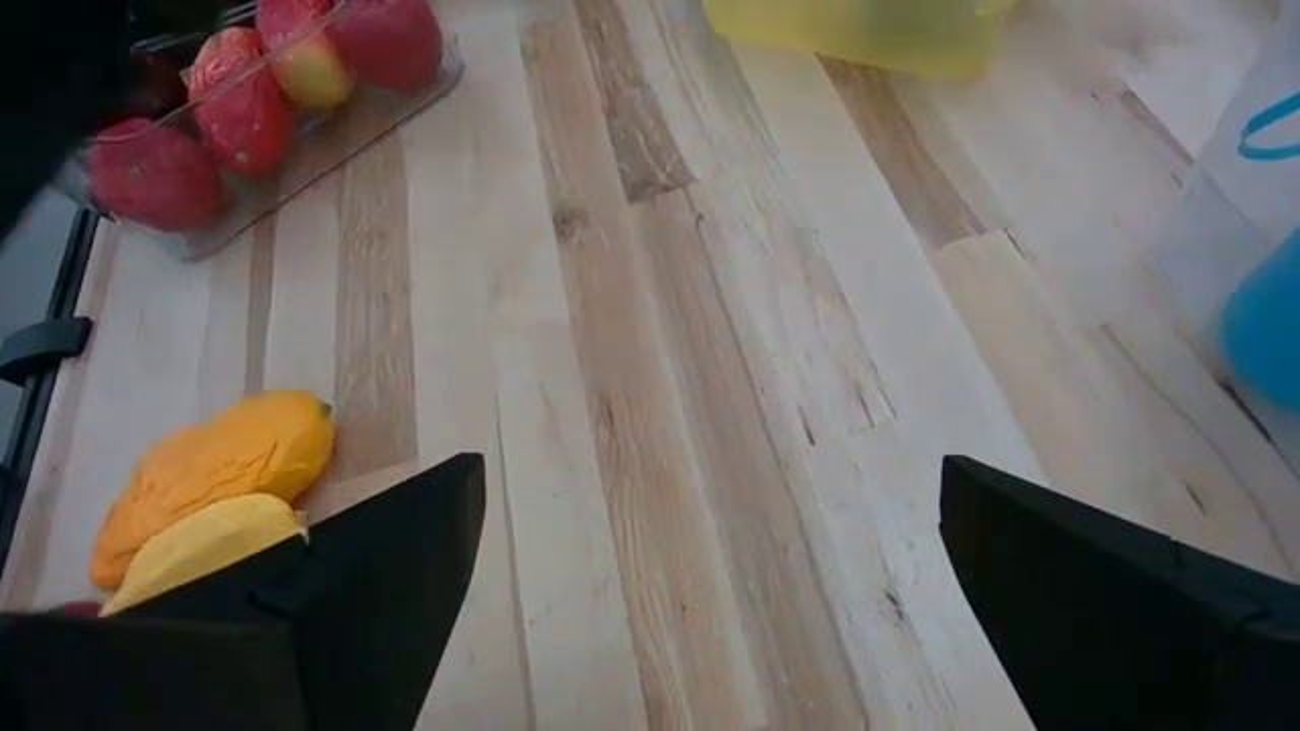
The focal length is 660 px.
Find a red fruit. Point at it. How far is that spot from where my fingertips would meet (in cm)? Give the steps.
Where the fingertips would meet: at (715, 481), depth: about 10.9 cm
Red fruit: at (155, 179), depth: about 38.1 cm
Ahead = object depth - fingertip depth = 38.1 - 10.9 = 27.2 cm
Right of the fingertips: about -30.0 cm
Down from the fingertips: about -12.9 cm
Distance = sqrt(ahead^2 + right^2 + down^2) = sqrt(27.2^2 + (-30.0)^2 + (-12.9)^2) = 42.5 cm
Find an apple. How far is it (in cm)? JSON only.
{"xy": [313, 78], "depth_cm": 40.8}
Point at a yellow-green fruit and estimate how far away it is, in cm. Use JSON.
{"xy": [240, 524], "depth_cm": 27.3}
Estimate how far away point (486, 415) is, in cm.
32.5
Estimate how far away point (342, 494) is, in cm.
32.1
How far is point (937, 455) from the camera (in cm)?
27.1
